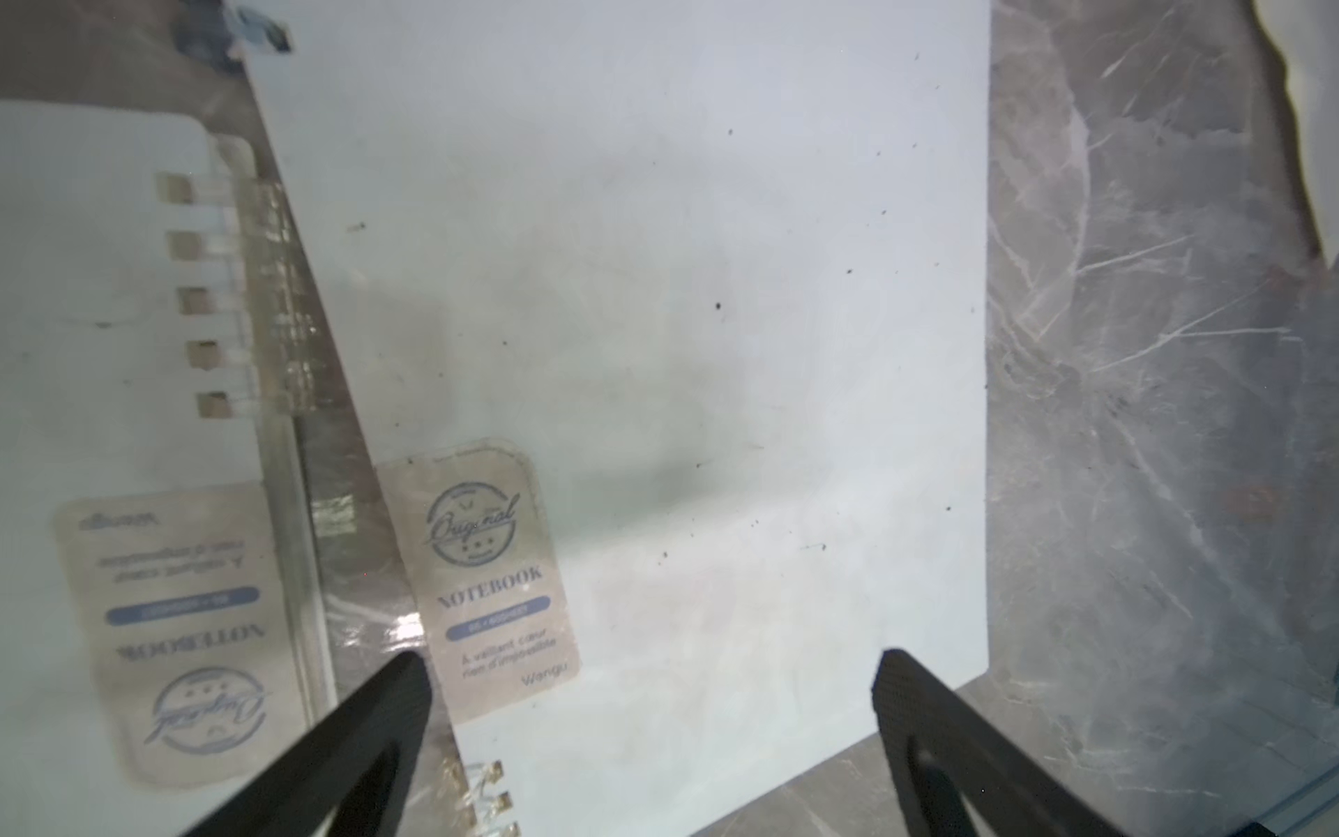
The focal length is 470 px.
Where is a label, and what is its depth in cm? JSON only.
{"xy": [462, 498], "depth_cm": 11.9}
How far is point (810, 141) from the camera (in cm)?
13.0
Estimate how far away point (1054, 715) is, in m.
0.218
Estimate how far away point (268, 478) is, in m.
0.105
